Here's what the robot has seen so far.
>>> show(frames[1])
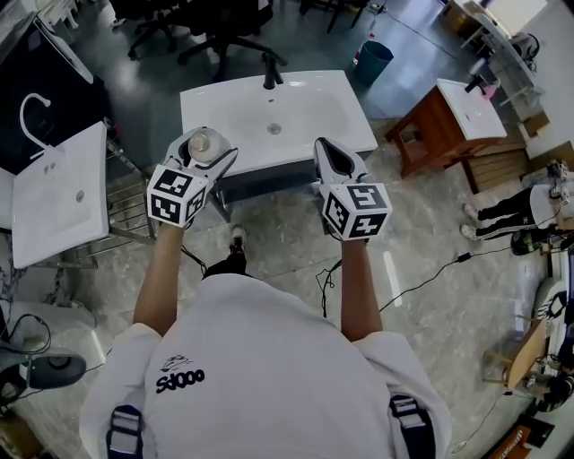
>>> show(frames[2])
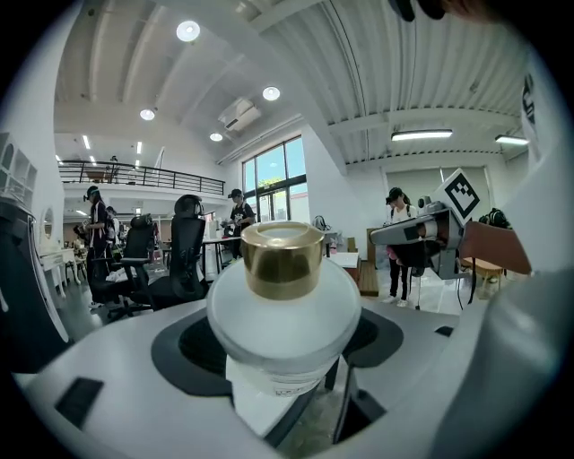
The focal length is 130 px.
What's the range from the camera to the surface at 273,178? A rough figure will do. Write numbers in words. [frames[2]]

sixteen feet

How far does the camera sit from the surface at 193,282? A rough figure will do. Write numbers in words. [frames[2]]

three feet

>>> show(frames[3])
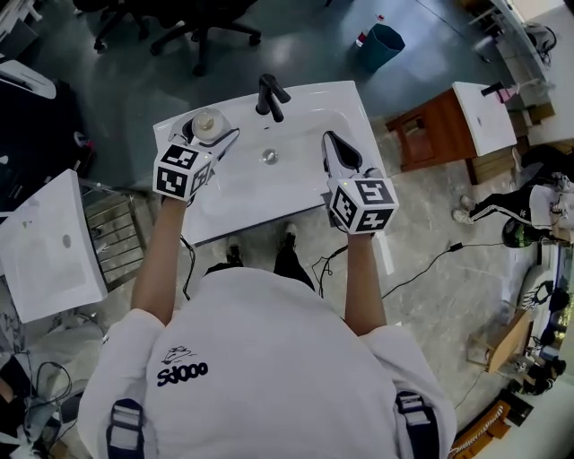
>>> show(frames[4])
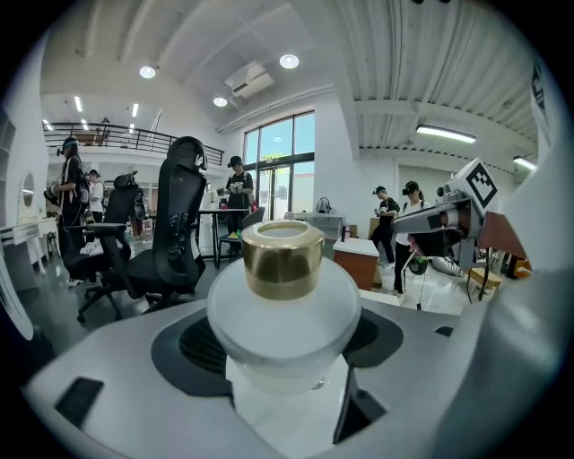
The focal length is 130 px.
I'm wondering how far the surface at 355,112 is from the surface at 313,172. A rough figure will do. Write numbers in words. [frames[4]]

eight feet

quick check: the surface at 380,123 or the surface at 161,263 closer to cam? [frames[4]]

the surface at 161,263

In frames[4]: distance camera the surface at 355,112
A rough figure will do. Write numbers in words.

five feet

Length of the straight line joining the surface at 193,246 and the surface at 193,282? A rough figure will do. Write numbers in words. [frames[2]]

one foot

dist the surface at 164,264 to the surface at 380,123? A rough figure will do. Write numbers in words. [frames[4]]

eleven feet

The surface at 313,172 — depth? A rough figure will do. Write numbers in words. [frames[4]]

thirteen feet

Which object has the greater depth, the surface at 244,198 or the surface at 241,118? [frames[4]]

the surface at 241,118

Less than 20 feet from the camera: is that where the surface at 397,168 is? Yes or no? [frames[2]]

yes

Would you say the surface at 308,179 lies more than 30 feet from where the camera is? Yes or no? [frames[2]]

no

